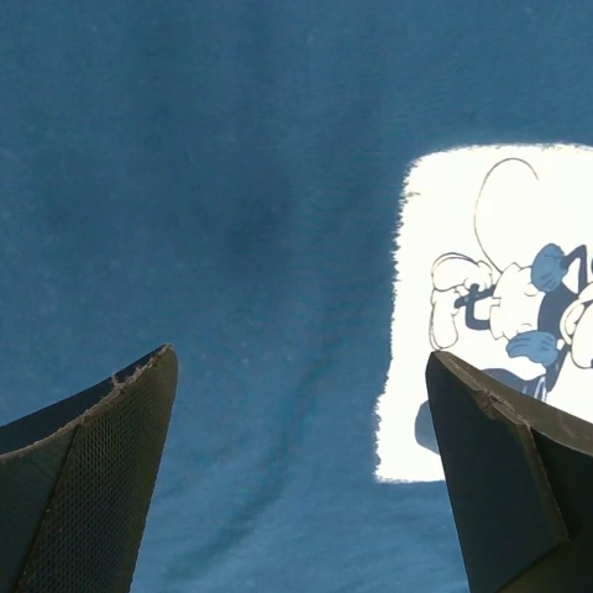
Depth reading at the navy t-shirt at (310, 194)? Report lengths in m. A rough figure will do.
0.21
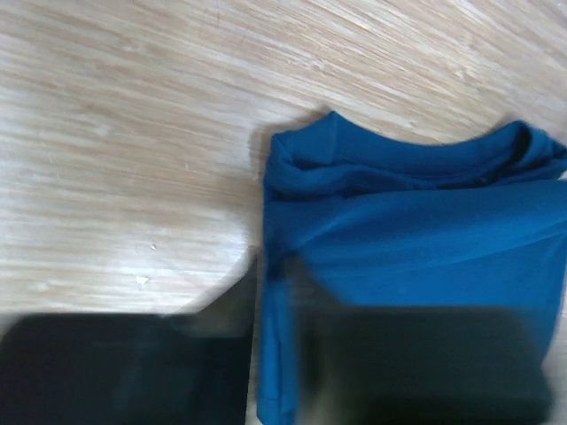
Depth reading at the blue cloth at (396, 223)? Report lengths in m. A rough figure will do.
0.18
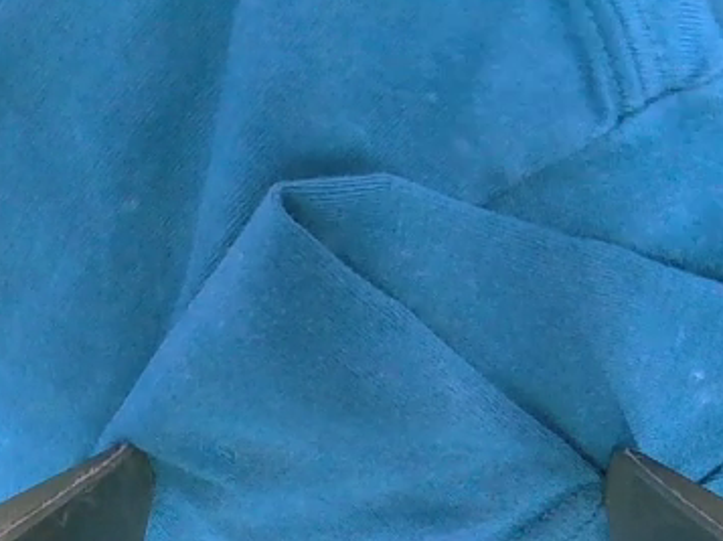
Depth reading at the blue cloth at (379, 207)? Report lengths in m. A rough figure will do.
0.13
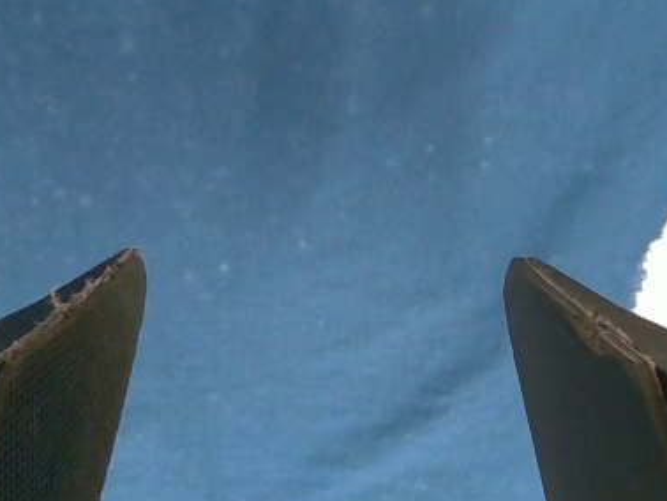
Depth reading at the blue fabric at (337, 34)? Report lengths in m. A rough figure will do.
0.20
